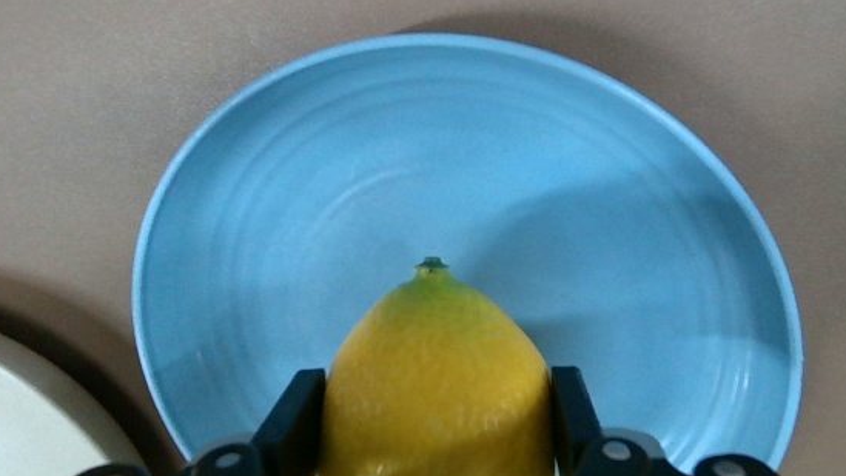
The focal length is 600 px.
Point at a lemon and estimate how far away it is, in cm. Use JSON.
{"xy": [433, 419], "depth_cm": 12.5}
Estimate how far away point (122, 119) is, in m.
0.20
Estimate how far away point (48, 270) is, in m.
0.23
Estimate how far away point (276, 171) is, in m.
0.18
